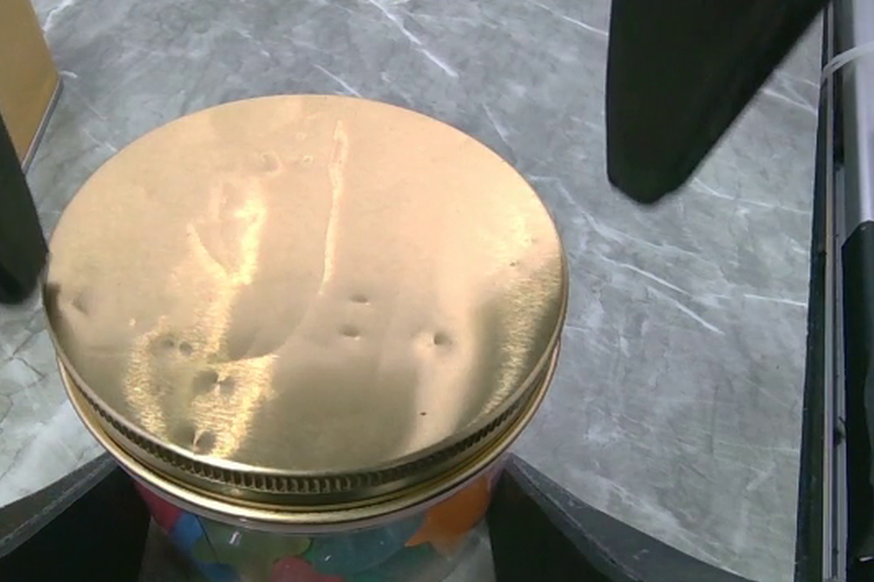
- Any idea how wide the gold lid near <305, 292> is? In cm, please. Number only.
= 7.6
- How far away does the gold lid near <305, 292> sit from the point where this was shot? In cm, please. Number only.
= 9.4
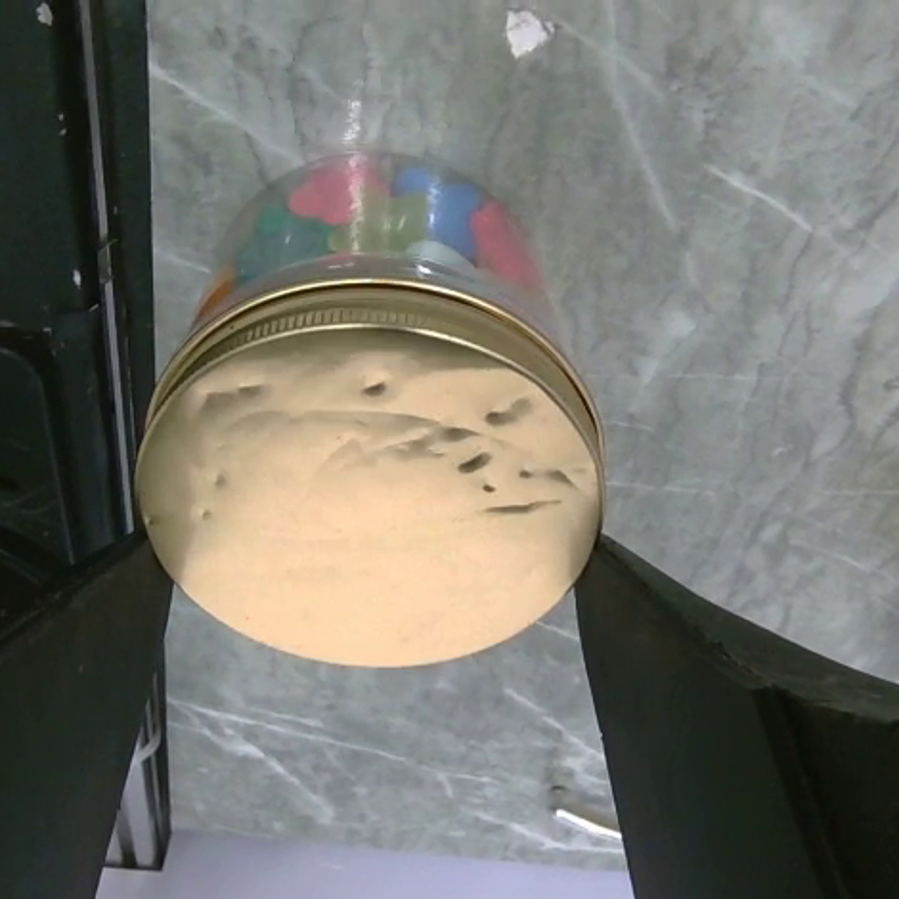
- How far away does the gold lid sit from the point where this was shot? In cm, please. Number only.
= 12.3
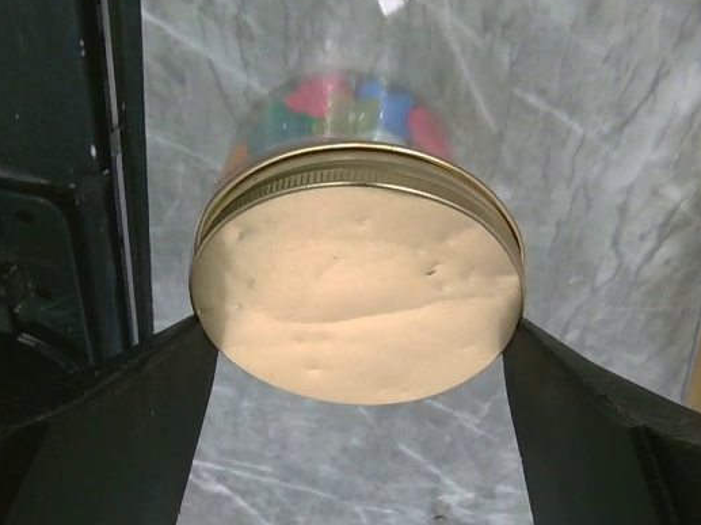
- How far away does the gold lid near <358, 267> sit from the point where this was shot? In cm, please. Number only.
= 12.2
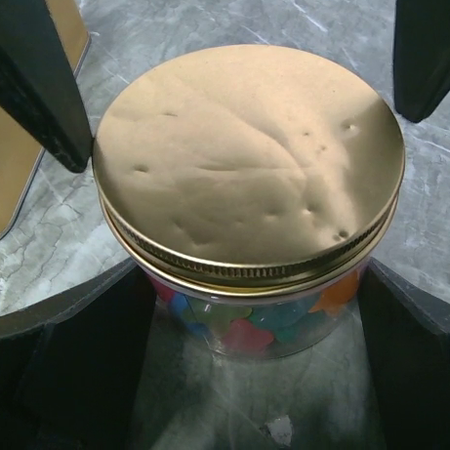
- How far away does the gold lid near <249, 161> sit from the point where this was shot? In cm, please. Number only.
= 9.4
